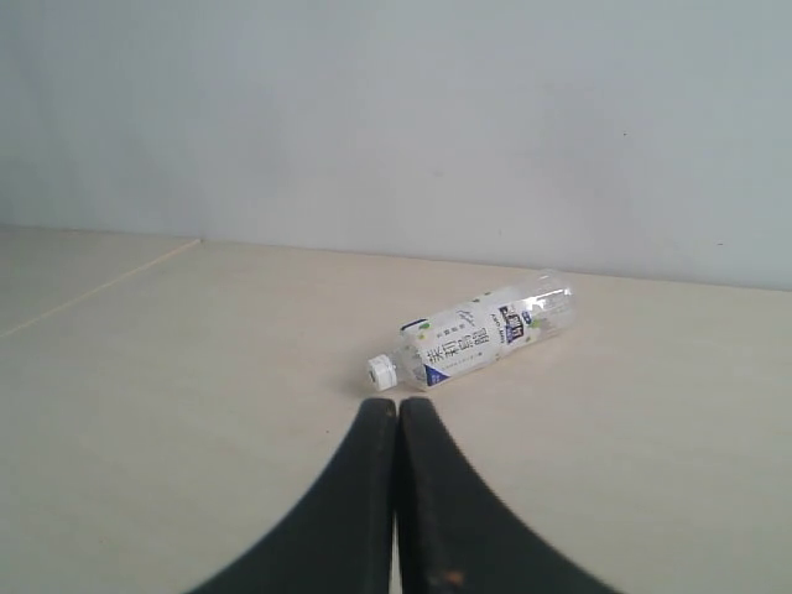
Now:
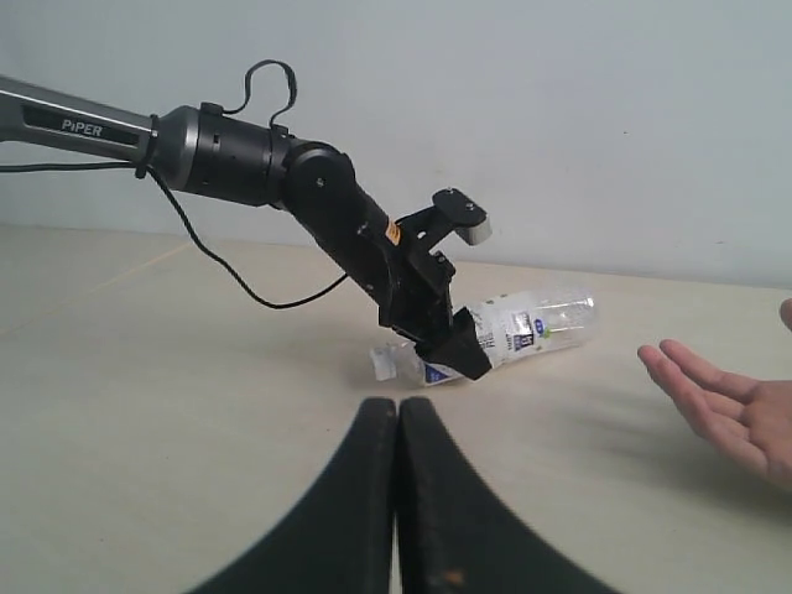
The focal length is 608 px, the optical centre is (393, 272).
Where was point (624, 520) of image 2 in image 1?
[614, 509]
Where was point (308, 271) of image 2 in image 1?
[308, 270]
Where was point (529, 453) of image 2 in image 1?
[522, 446]
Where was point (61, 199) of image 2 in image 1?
[63, 200]
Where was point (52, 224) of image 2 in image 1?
[54, 225]
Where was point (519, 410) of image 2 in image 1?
[513, 404]
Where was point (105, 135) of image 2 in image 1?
moved
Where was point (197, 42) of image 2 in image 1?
[198, 44]
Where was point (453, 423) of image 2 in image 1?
[449, 417]
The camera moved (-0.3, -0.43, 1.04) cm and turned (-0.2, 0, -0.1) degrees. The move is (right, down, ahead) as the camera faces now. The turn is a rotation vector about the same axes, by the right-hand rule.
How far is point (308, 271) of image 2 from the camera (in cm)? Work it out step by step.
Match in image 1: (308, 270)
Lens distortion: small
Without the rotation = (308, 270) rotated by (0.2, 0, 0.1) degrees = (308, 268)
Shift in y = 268 - 271 = -3 px, too small to triangulate
Depth ≈ 88.6 cm
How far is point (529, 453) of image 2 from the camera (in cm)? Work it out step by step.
Match in image 1: (522, 446)
Lens distortion: small
Without the rotation = (522, 446) rotated by (0.2, 0, 0.1) degrees = (522, 444)
Shift in y = 444 - 453 = -9 px, too small to triangulate
Depth ≈ 47.2 cm
